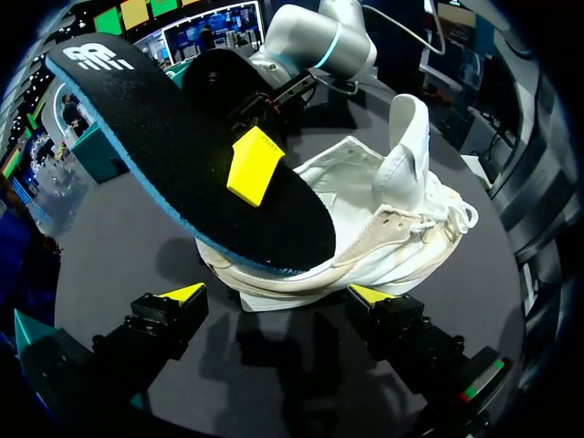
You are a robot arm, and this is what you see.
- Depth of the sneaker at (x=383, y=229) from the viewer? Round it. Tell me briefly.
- I'd say 10 centimetres.
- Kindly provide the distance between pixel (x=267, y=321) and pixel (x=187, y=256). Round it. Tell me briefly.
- It comes to 12 centimetres.
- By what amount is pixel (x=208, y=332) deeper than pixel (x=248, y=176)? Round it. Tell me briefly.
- My estimate is 7 centimetres.
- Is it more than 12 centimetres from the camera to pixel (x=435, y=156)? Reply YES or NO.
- YES
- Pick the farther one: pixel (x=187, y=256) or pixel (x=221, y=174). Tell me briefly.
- I'd go with pixel (x=187, y=256).
